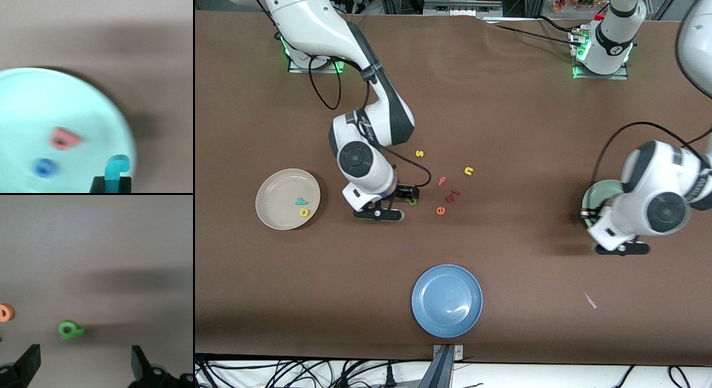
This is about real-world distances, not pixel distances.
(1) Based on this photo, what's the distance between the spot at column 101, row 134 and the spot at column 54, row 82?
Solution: 76 millimeters
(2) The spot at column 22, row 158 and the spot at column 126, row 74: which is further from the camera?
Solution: the spot at column 22, row 158
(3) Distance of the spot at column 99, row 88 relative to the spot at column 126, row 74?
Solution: 34 millimeters
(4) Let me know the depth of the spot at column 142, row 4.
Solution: 232 millimeters
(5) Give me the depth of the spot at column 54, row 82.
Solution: 260 millimeters
